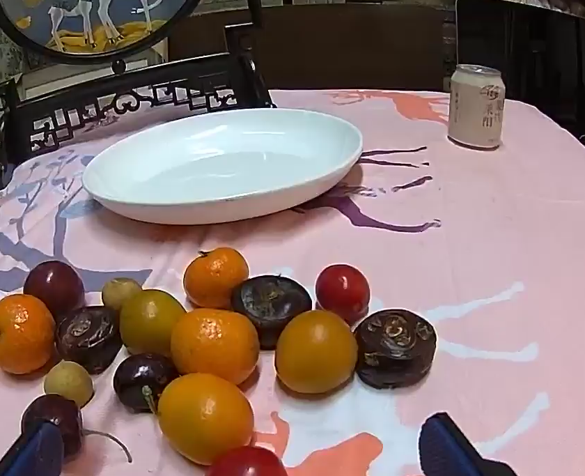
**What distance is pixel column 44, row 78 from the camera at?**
about 128.3 cm

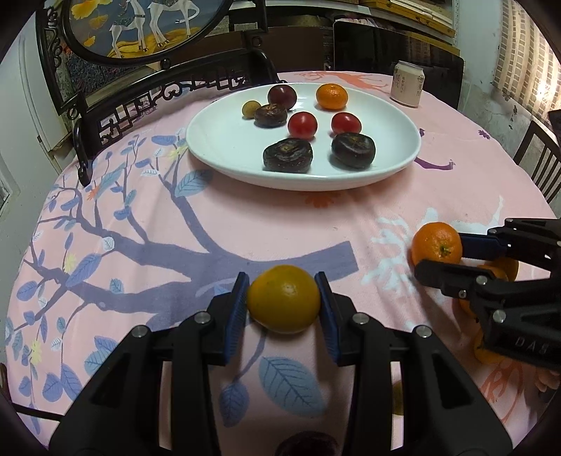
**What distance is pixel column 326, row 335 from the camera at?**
about 8.5 cm

